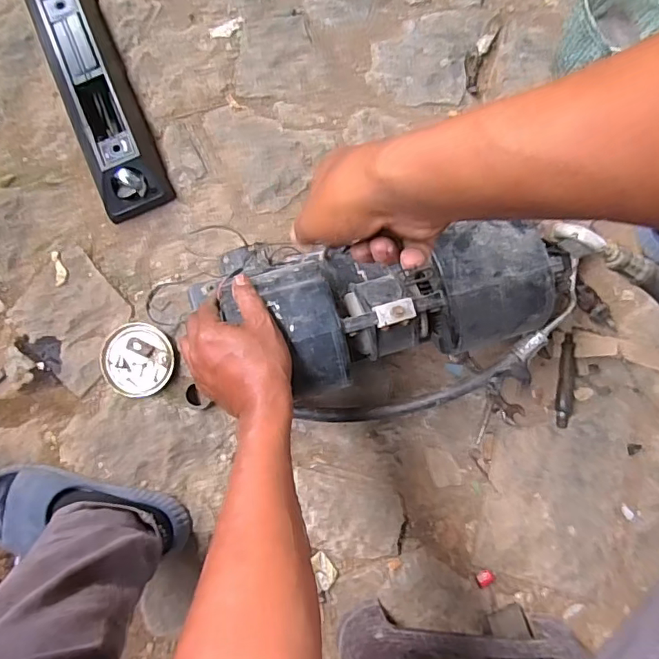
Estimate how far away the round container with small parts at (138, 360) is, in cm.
77.1
